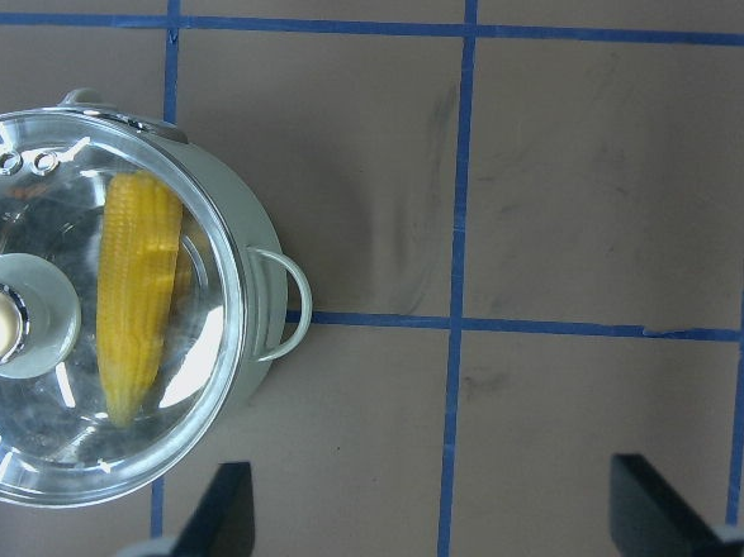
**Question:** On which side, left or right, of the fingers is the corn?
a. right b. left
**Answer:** b

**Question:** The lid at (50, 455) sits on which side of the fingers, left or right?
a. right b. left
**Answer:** b

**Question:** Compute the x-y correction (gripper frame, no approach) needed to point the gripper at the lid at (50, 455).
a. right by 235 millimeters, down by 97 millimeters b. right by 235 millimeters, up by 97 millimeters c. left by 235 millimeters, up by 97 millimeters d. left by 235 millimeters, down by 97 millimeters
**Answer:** d

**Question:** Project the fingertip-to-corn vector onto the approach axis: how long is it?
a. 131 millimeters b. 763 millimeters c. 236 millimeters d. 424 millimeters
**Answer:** c

